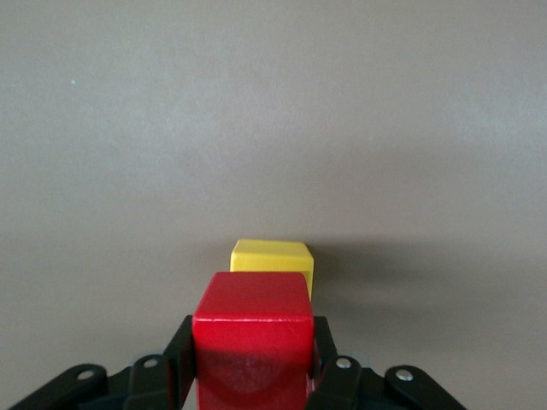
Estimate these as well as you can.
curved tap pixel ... Not in the image.
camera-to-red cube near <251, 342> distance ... 13.4 centimetres.
